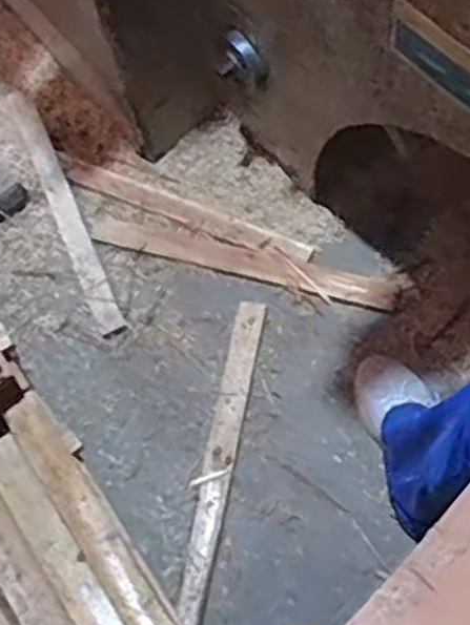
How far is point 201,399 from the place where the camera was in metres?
1.163

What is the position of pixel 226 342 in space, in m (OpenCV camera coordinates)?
(-0.012, 0.044, 1.193)

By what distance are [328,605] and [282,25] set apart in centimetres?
72.1

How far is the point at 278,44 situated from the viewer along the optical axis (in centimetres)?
105.1

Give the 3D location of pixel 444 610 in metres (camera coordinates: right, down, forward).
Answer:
(0.161, 0.229, 0.634)

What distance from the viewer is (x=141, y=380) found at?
46.64 inches

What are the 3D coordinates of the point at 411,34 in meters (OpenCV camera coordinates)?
(0.173, -0.273, 0.787)

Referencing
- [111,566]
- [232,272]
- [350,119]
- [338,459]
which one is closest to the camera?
[111,566]

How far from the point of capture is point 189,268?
1246 mm

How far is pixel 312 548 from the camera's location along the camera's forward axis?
1.052 meters

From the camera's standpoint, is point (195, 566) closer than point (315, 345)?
Yes

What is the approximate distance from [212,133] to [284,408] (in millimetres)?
482

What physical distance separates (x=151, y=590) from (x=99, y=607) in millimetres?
52

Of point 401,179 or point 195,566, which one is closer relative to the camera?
point 195,566

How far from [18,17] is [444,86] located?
90.3 centimetres

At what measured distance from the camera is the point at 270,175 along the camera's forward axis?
51.22 inches

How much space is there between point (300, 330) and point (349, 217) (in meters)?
0.212

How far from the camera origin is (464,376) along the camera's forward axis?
1147mm

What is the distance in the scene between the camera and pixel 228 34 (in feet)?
3.679

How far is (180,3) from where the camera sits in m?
1.102

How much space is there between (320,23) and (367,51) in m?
0.086

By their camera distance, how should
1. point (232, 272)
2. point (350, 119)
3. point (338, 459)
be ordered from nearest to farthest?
point (350, 119) < point (338, 459) < point (232, 272)
